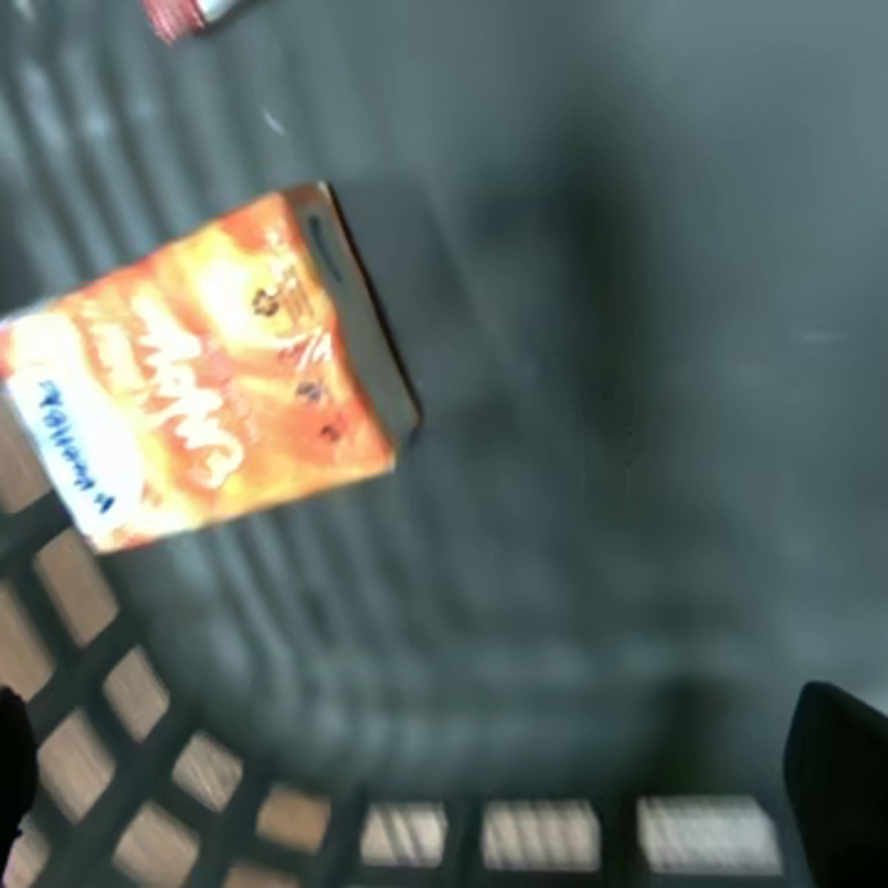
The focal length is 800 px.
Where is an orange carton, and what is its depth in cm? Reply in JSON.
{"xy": [198, 378], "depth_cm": 14.9}
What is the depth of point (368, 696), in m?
0.214
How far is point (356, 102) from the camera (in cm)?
15.0
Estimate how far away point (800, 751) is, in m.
0.093
